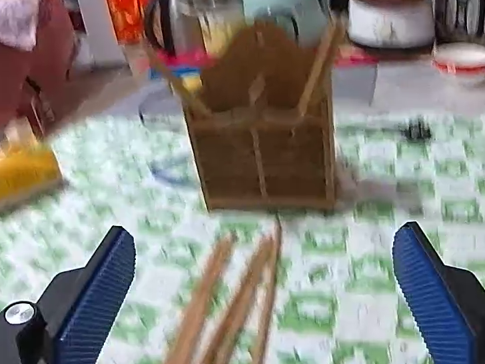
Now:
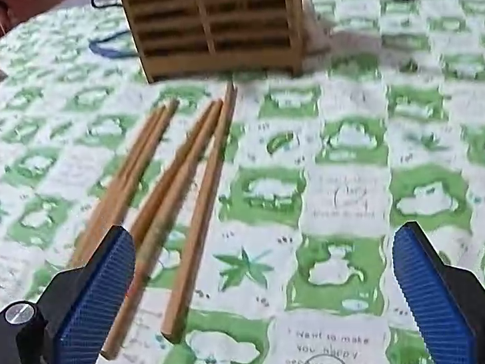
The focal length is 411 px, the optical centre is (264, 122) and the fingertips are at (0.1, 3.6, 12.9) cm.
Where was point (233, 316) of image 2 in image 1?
out of view
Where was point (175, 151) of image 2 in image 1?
[239, 276]
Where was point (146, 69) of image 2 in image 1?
[206, 203]
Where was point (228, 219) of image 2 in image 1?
[283, 329]
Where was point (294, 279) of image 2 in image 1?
out of view
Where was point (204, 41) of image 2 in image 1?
[258, 187]
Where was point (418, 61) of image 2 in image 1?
[424, 205]
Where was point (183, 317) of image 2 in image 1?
out of view
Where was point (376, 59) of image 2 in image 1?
[392, 204]
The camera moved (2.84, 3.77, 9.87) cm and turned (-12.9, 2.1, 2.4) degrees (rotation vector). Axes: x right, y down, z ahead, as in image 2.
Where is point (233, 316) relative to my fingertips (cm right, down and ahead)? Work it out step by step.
Match in image 1: out of view, so can't triangulate
Depth by eye ≈ 16.7 cm
Right of the camera ≈ -1.4 cm
Down from the camera ≈ 8.6 cm
From the fingertips = (right, down, depth) − fingertips = (-1.4, 8.6, 16.7) − (0.1, 3.6, 12.9) = (-1.5, 5.0, 3.8) cm
Between the fingers? no
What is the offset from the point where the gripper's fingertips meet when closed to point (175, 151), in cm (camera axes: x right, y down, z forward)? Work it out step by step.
Match in image 1: (239, 276)
Lens distortion: small
With the camera's turn undone = (239, 276) rotated by (12.9, -2.1, -2.4) degrees = (230, 179)
Parallax in x = 230 − 175 = 55 px
Pixels from centre = 230 − 264 = -34 px
Depth = (focal length × move right − pixels from centre × move ahead) / parallax = (411 × 2.84 − (-34) × 9.87) / 55 = (1167.24 − (-335.58)) / 55 = 1502.82 / 55 = 27.3 cm
Right of the camera ≈ -6.1 cm
Down from the camera ≈ 2.0 cm
From the fingertips = (right, down, depth) − fingertips = (-6.1, 2.0, 27.3) − (0.1, 3.6, 12.9) = (-6.2, -1.6, 14.4) cm
Between the fingers? no
